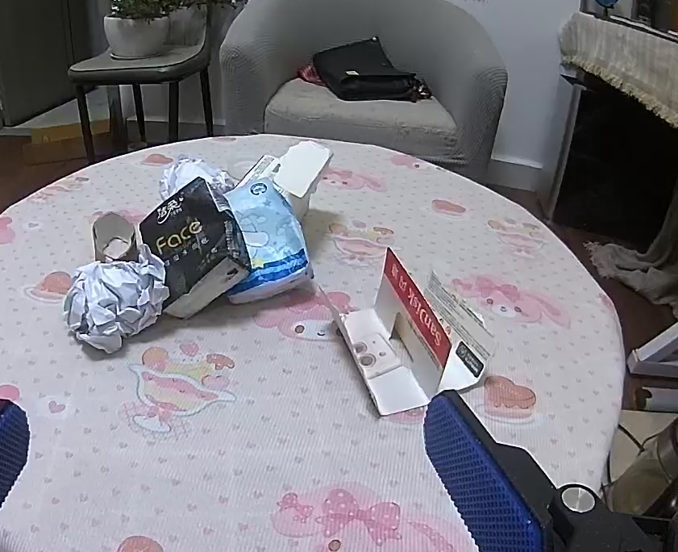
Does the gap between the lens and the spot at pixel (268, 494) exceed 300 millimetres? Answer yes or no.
No.
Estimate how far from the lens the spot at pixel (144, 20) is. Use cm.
Approximately 129.4 centimetres.
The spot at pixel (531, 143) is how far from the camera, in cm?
It's 172.1 centimetres away.
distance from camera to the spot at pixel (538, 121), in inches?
65.9 inches from the camera.
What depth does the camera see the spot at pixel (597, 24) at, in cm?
I'd say 123.3 centimetres.
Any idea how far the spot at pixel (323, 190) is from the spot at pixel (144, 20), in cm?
About 125.1 centimetres, straight-line.
